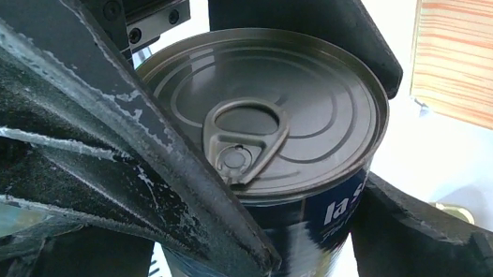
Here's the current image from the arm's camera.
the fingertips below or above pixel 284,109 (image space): below
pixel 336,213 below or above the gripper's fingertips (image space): below
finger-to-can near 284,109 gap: 6 centimetres
